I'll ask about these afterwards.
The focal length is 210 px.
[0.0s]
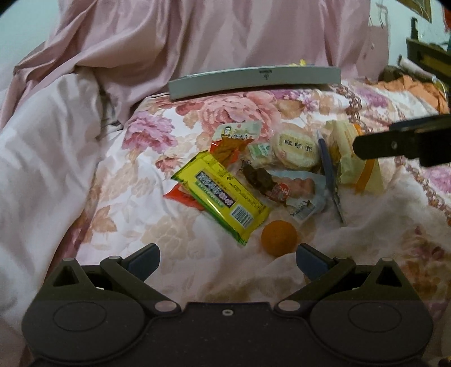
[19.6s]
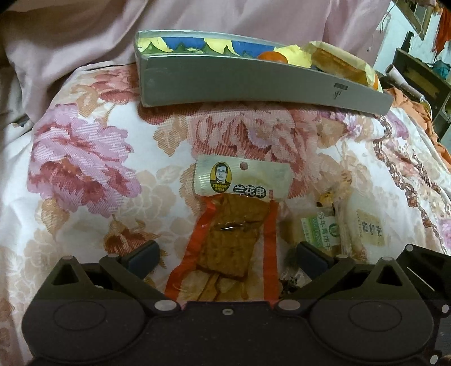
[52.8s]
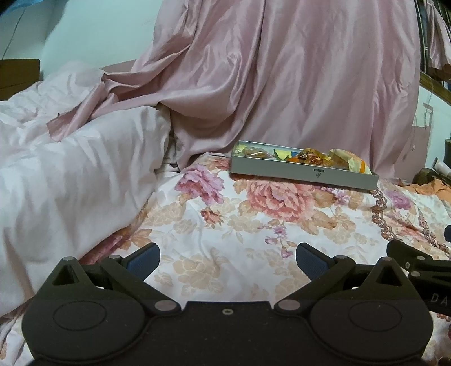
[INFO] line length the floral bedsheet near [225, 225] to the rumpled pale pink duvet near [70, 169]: 27.2 cm
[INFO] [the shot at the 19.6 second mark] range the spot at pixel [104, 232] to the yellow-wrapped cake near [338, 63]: 34.4 cm
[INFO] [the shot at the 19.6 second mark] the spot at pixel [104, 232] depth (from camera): 13.0 cm
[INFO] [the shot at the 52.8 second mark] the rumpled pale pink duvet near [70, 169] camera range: 19.9 cm
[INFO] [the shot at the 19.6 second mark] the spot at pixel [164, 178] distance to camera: 16.6 cm
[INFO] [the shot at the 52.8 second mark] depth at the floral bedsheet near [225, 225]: 38.0 cm
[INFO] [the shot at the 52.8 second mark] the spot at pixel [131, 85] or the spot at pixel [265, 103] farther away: the spot at pixel [265, 103]
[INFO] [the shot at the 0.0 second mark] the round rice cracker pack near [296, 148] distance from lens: 28.3 cm
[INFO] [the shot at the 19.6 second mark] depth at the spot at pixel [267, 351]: 4.1 cm
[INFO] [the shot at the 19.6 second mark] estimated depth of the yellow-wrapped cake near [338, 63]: 23.0 cm
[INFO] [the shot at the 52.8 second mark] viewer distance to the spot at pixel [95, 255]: 22.8 cm
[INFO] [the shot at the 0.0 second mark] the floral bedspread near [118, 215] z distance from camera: 25.9 cm
